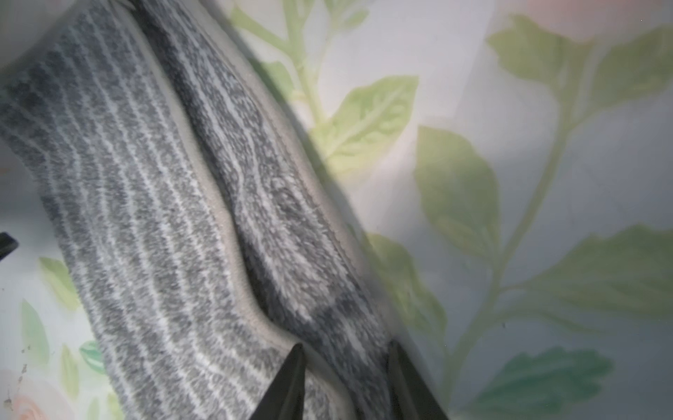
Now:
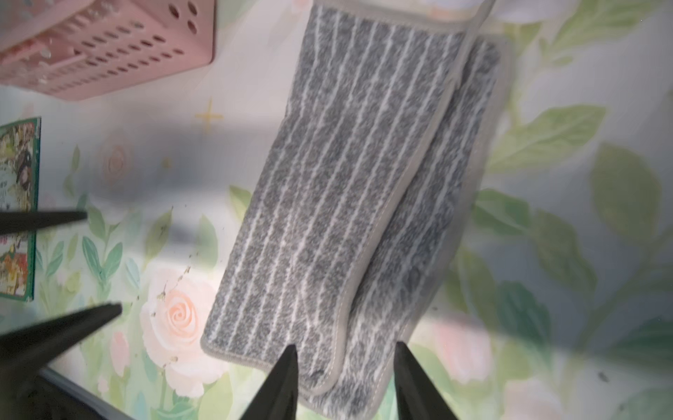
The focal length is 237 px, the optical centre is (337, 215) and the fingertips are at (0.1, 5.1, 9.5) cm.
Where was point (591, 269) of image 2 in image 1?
[438, 303]
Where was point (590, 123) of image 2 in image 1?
[403, 101]
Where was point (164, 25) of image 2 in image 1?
out of view
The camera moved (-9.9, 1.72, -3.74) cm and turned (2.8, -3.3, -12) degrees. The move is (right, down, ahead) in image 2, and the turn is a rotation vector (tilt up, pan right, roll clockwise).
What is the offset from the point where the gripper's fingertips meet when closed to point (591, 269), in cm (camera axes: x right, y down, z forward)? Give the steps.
Same point in image 1: (438, 303)
Lens distortion: small
Corrected for the turn = (438, 303) rotated by (-2.8, 3.3, 12) degrees = (434, 340)
Disparity in x = 434 - 591 = -157 px
Pixels from centre = 434 - 337 = 97 px
Depth = (focal length * move right - pixels from centre * move ahead) / disparity = (237 * (-9.9) - 97 * (-3.74)) / (-157) = (-2346.3 - (-362.78)) / (-157) = -1983.52 / (-157) = 12.6 cm
Right of the camera ~ 13.6 cm
Down from the camera ~ 2.7 cm
Offset = (right, down, depth) - fingertips = (13.6, 2.7, 12.6) - (0.1, 5.1, 9.5) = (13.5, -2.4, 3.1) cm
Between the fingers? no
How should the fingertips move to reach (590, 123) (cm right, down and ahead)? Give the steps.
Same point in image 1: (403, 101)
Lens distortion: small
Corrected for the turn = (403, 101) rotated by (-2.8, 3.3, 12) degrees = (438, 130)
Disparity in x = 438 - 590 = -152 px
Pixels from centre = 438 - 337 = 101 px
Depth = (focal length * move right - pixels from centre * move ahead) / disparity = (237 * (-9.9) - 101 * (-3.74)) / (-152) = (-2346.3 - (-377.74)) / (-152) = -1968.56 / (-152) = 13.0 cm
Right of the camera ~ 14.0 cm
Down from the camera ~ -4.8 cm
Offset = (right, down, depth) - fingertips = (14.0, -4.8, 13.0) - (0.1, 5.1, 9.5) = (13.9, -9.9, 3.5) cm
Between the fingers? no
